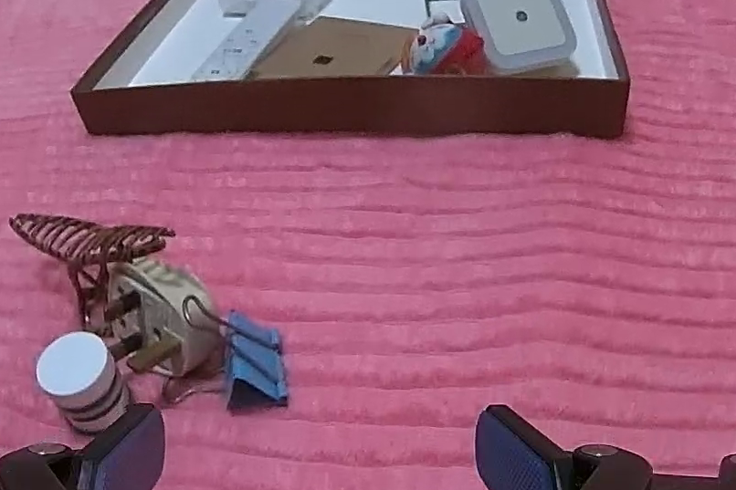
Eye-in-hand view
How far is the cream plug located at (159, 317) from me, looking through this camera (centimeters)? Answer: It's 27.0 cm away.
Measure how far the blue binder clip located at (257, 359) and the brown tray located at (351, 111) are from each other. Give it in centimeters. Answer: Somewhere around 17.5 cm.
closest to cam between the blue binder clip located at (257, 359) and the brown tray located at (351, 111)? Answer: The blue binder clip is closer.
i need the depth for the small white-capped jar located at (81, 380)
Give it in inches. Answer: The camera is 9.6 in from the small white-capped jar located at (81, 380).
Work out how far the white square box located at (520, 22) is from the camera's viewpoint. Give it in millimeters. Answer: The camera is 394 mm from the white square box located at (520, 22).
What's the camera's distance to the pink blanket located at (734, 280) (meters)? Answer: 0.274 m, roughly.
